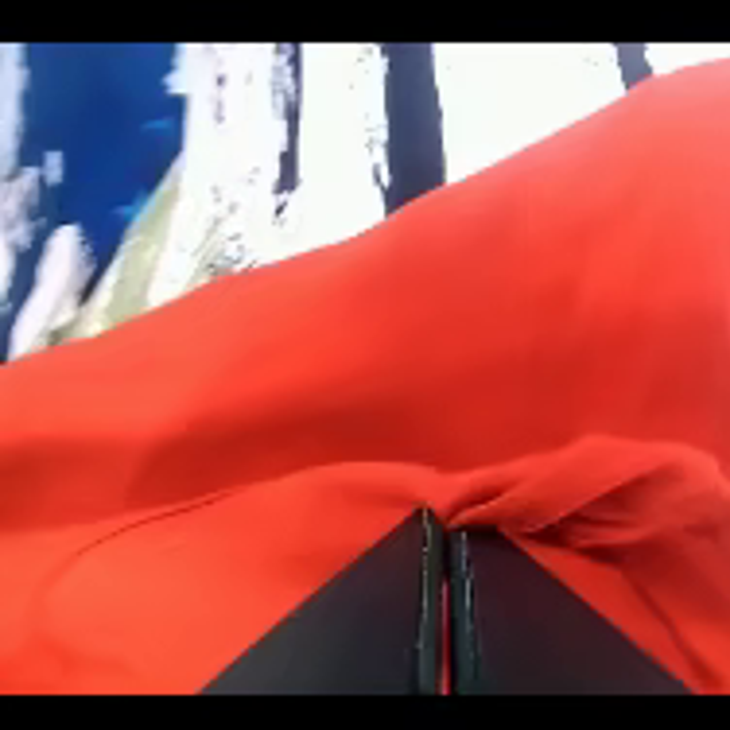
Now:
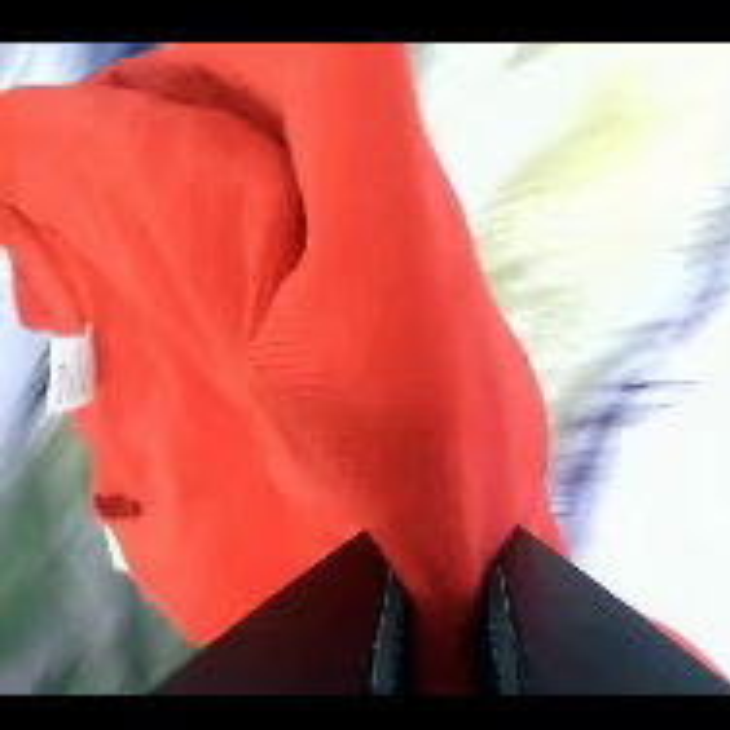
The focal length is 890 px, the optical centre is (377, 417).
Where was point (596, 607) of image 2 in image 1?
on the gripper
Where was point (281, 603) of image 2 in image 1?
on the gripper
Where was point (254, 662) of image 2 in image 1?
on the gripper
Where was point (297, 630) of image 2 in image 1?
on the gripper
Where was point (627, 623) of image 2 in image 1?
on the gripper
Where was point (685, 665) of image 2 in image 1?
on the gripper
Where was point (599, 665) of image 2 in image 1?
on the gripper
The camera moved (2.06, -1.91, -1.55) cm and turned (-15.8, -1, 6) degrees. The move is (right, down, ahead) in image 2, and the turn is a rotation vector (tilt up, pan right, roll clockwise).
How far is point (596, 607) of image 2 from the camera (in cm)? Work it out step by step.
In image 1: it moves with the camera, so can't triangulate
Depth ≈ 12.5 cm
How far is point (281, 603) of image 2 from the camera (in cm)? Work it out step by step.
In image 1: it moves with the camera, so can't triangulate
Depth ≈ 12.6 cm
